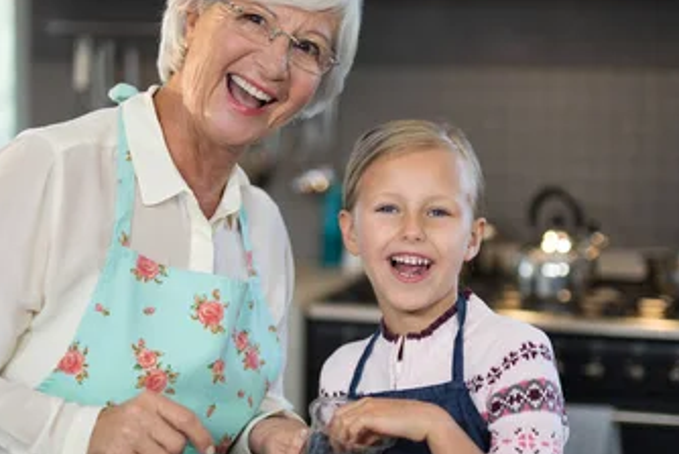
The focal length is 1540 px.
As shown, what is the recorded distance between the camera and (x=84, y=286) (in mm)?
1834

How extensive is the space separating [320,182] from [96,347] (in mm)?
1995

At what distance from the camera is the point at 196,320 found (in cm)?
187

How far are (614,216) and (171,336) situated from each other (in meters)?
2.04

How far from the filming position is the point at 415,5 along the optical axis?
12.3 feet

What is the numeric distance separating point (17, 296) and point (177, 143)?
291 mm

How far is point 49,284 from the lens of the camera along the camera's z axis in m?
1.81

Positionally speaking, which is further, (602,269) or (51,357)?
(602,269)

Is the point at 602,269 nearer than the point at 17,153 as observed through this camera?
No

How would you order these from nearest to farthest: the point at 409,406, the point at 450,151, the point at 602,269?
the point at 409,406 → the point at 450,151 → the point at 602,269

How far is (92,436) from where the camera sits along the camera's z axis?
1661 mm

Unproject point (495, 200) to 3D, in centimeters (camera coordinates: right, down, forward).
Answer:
(38, -6, 375)

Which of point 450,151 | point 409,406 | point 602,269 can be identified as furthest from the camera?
point 602,269

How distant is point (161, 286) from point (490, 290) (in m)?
1.70

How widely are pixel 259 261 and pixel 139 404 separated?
0.43 metres

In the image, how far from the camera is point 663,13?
143 inches

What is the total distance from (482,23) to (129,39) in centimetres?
90

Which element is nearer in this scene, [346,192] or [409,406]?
[409,406]

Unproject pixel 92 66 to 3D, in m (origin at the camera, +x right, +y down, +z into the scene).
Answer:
(-0.63, -0.41, 3.92)

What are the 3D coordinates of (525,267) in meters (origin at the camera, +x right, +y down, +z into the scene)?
(0.40, 0.09, 3.33)

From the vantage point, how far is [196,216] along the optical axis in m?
1.91

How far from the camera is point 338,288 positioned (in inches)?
134

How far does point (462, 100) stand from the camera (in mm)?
3752
